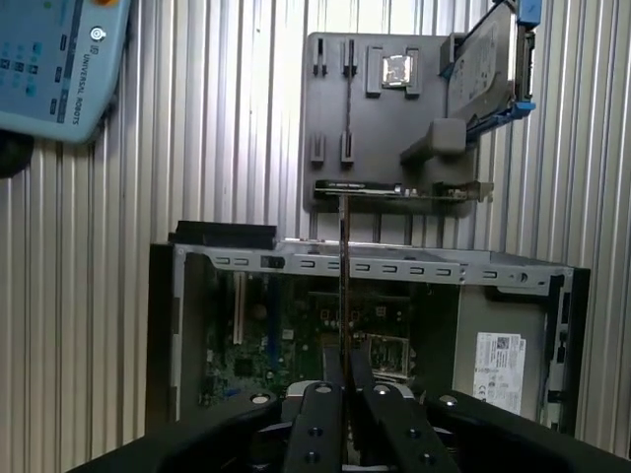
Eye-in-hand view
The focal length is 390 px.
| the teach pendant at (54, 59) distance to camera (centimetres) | 43 |
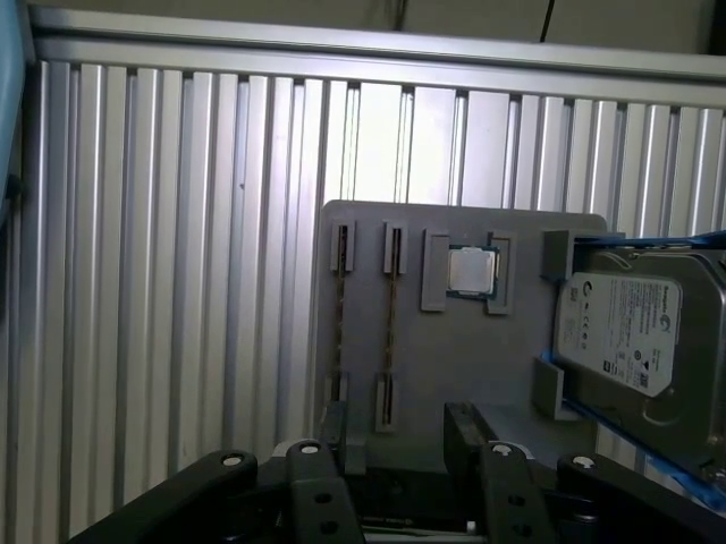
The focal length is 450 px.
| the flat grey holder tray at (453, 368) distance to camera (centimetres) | 33 |
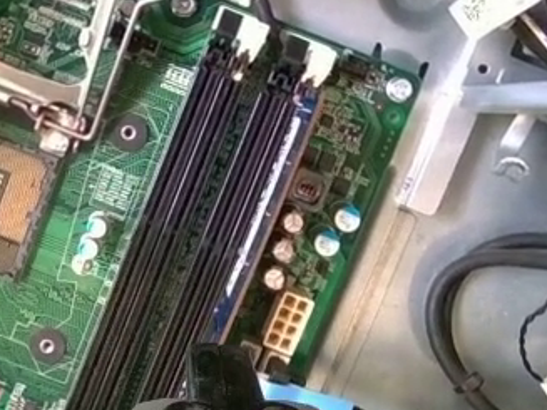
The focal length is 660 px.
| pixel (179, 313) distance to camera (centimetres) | 21 |
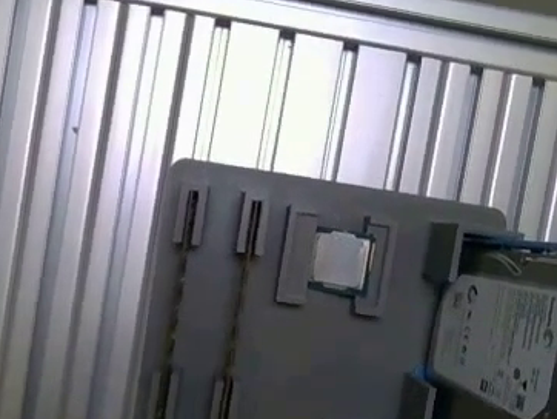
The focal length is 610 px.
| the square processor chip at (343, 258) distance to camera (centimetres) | 36 |
